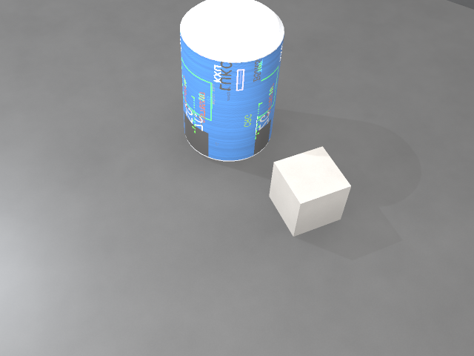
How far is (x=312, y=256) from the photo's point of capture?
406 mm

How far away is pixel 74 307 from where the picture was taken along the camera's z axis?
14.70 inches

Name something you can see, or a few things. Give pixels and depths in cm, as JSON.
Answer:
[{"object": "can", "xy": [229, 76], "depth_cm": 38.5}]

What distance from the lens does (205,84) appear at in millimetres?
397

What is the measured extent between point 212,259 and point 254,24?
0.17 meters

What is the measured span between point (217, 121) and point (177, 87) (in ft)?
0.36

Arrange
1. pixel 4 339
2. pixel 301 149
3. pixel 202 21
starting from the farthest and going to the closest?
1. pixel 301 149
2. pixel 202 21
3. pixel 4 339

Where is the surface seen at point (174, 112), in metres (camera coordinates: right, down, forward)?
(-0.055, -0.058, 0.493)

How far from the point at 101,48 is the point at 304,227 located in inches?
10.86

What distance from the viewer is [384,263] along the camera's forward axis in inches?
15.93

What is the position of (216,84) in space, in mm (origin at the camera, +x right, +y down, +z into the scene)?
(-14, -65, 392)

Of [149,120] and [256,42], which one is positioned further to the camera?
[149,120]

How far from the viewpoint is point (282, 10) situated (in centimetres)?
59.6

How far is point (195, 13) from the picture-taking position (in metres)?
0.40

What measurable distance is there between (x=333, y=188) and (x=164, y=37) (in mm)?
262

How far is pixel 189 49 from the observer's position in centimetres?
38.4

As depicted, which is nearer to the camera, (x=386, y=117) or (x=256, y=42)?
(x=256, y=42)

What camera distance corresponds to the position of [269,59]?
0.39 m
